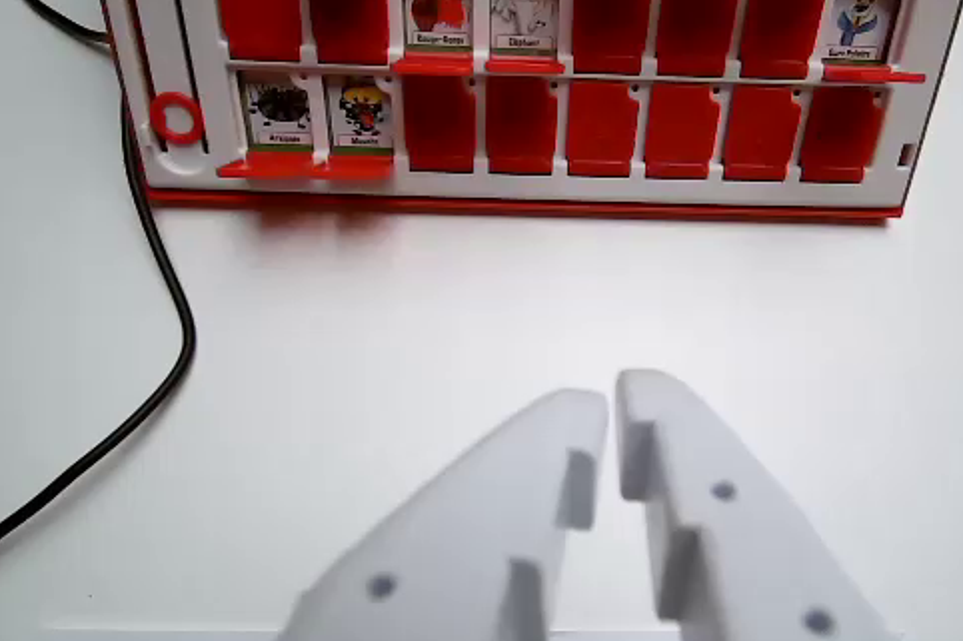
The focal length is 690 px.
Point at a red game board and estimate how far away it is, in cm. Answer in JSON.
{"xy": [534, 50], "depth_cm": 25.9}
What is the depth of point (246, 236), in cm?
27.8
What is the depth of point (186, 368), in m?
0.26
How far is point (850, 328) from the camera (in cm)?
27.7
